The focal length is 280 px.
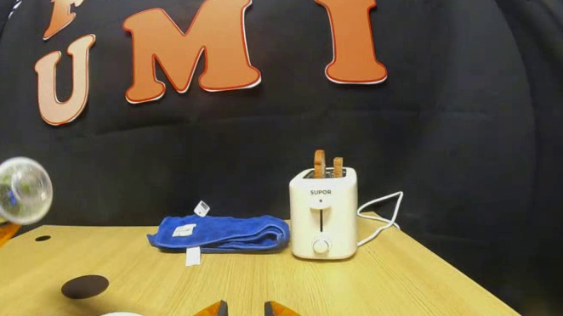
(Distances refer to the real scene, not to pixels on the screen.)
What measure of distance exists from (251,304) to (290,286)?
0.074m

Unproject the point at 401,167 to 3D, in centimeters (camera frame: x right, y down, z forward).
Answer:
(30.9, 2.1, 64.5)

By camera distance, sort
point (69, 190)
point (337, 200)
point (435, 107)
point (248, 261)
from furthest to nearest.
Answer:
point (69, 190), point (435, 107), point (248, 261), point (337, 200)

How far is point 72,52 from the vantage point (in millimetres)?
629

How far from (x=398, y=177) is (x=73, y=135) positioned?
951mm

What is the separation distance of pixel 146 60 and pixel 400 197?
2.597ft

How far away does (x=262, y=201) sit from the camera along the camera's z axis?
0.682 meters

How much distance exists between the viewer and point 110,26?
0.622m

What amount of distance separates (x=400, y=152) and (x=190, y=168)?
1.779ft

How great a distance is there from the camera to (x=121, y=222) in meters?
0.703

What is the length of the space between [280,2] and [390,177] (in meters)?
0.577

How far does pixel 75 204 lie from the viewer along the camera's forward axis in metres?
0.687

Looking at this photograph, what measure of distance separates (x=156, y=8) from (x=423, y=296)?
953 mm

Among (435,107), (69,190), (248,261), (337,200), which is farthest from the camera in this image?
(69,190)

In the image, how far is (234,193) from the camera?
0.683 metres

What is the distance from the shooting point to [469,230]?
598 mm

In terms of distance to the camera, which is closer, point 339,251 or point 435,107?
point 339,251

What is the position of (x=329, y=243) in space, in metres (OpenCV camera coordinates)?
(0.088, 0.166, 0.446)

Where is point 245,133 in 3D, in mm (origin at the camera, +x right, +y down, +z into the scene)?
(-87, -68, 656)

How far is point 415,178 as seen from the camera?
640mm

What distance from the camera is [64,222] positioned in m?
0.695

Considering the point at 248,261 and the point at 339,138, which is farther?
the point at 339,138

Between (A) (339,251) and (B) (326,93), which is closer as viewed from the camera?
(A) (339,251)
